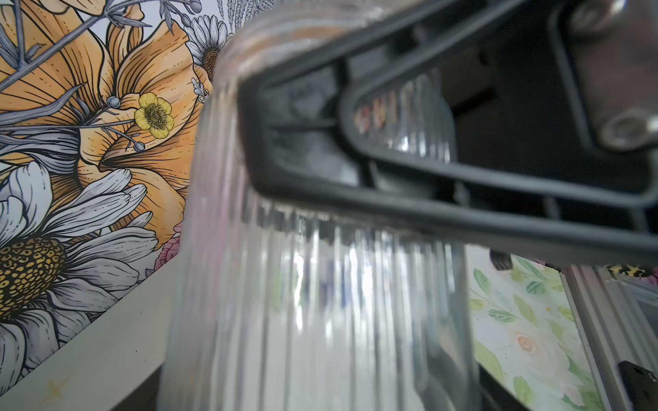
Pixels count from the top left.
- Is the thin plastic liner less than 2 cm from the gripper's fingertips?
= No
